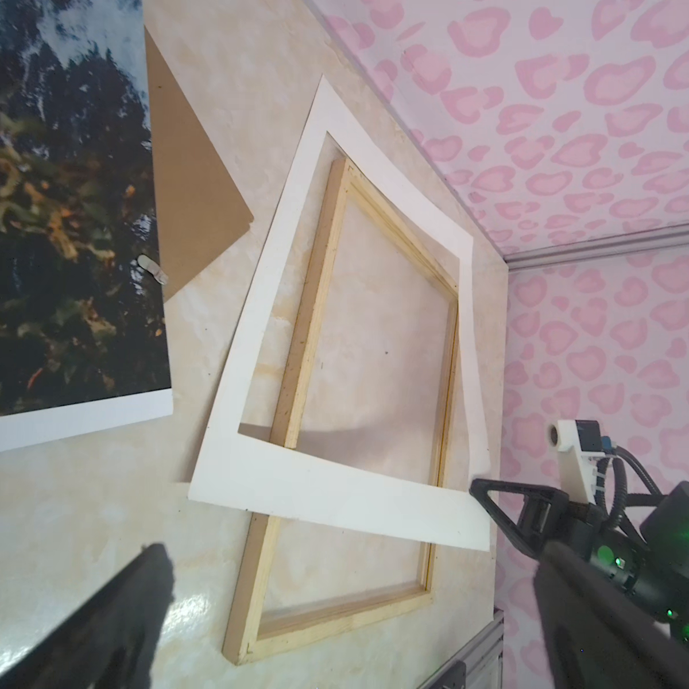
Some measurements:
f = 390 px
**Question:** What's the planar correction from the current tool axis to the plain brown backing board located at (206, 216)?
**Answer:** Left by 10.7 cm, up by 3.6 cm

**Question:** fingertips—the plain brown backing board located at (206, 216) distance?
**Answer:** 27.1 cm

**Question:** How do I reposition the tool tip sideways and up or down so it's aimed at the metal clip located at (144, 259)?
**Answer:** Left by 13.4 cm, up by 1.9 cm

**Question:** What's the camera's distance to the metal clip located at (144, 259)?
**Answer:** 25.8 cm

